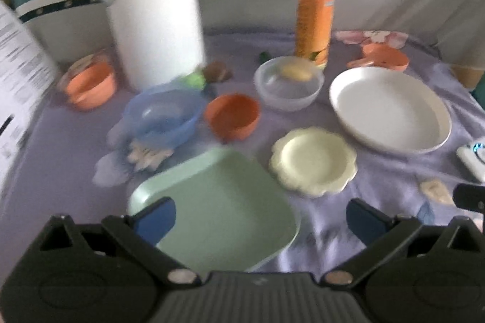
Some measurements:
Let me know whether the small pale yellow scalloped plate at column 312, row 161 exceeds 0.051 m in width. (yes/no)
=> Yes
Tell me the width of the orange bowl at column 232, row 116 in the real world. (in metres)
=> 0.065 m
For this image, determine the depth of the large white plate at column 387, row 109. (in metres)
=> 0.362 m
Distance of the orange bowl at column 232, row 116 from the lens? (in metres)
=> 0.341 m
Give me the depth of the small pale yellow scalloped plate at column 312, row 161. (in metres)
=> 0.303 m
